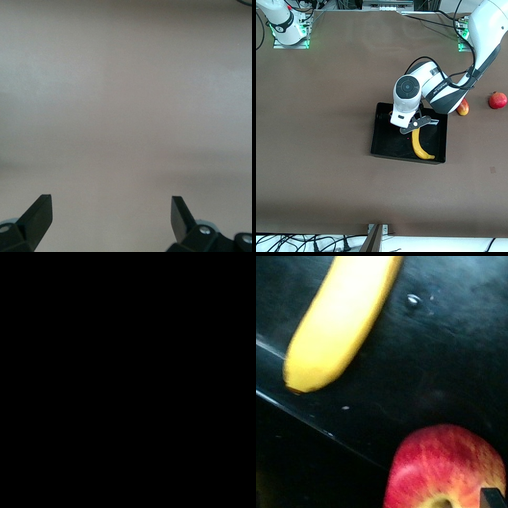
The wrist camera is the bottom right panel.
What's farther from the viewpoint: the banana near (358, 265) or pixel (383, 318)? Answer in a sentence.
That's pixel (383, 318).
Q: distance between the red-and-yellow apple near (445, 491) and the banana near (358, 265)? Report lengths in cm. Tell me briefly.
~12.7 centimeters
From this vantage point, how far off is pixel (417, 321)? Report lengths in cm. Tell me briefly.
23.3 centimeters or so.
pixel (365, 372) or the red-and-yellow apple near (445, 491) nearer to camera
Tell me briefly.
The red-and-yellow apple near (445, 491).
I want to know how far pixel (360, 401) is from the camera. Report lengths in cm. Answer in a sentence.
It's roughly 25.4 centimeters from the lens.
